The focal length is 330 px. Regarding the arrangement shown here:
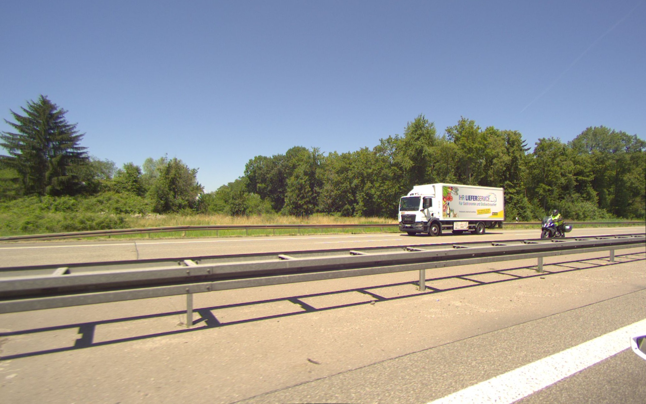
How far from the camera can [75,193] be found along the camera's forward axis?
1849 inches

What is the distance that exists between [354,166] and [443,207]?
1745 inches

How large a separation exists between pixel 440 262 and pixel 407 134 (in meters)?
51.1

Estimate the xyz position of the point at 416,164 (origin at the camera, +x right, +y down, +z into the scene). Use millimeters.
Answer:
(15288, -6432, 55918)

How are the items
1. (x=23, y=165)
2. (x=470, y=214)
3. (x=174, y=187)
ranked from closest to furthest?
(x=470, y=214) → (x=23, y=165) → (x=174, y=187)

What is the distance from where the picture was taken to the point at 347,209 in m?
76.8

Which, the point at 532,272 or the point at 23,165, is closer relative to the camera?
the point at 532,272

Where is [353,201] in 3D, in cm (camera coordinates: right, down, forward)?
(641, -74, 7510)

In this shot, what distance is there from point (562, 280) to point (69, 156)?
57911 mm

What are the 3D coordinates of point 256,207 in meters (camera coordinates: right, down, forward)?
(-14.08, 0.56, 67.47)

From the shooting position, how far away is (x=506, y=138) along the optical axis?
70.1m

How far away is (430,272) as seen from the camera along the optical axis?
736 cm

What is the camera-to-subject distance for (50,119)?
148 ft

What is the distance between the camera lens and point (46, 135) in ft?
147

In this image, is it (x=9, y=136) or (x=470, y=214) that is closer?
(x=470, y=214)

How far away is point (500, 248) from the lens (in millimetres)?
6953

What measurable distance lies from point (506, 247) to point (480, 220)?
21.1 metres

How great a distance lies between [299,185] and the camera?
72735 mm

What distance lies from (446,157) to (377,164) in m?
14.7

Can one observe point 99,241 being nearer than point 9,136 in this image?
Yes

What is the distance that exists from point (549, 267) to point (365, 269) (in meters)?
6.01

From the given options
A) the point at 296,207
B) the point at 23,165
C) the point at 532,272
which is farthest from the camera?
the point at 296,207

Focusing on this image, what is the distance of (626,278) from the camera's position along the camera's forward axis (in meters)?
7.24
